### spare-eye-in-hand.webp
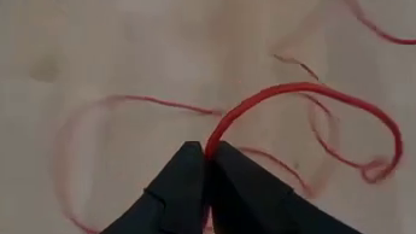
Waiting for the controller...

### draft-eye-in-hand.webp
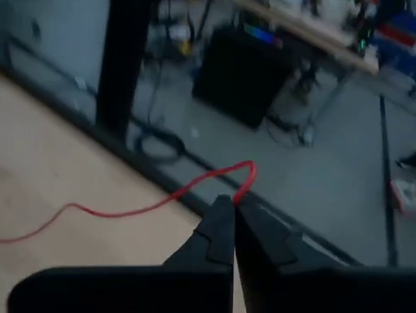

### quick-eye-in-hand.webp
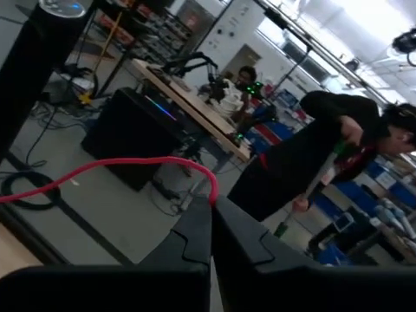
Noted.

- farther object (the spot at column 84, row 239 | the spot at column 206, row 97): spot at column 206, row 97
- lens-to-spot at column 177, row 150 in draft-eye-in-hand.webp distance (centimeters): 172.9
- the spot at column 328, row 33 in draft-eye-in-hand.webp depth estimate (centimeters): 209.8
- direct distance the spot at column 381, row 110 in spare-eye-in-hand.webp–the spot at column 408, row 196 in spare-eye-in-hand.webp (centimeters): 6.4
